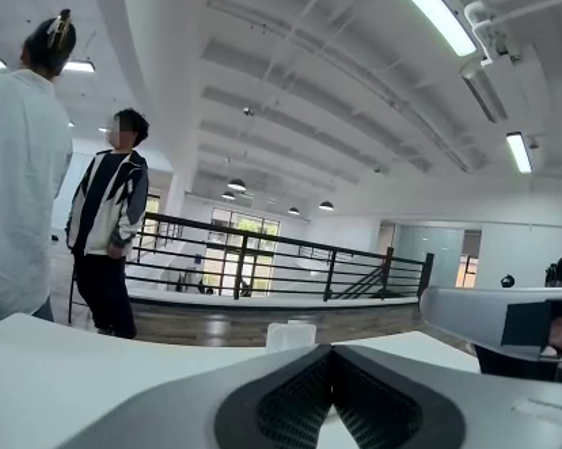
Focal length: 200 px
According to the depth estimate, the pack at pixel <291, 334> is 0.30 m from the camera.
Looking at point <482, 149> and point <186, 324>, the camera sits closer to point <186, 324>.
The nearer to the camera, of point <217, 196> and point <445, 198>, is point <445, 198>.
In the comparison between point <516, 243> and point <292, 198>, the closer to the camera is point <516, 243>.
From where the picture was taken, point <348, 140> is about 4.42 m away.
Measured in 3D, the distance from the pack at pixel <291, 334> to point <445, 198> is 5.05 m.
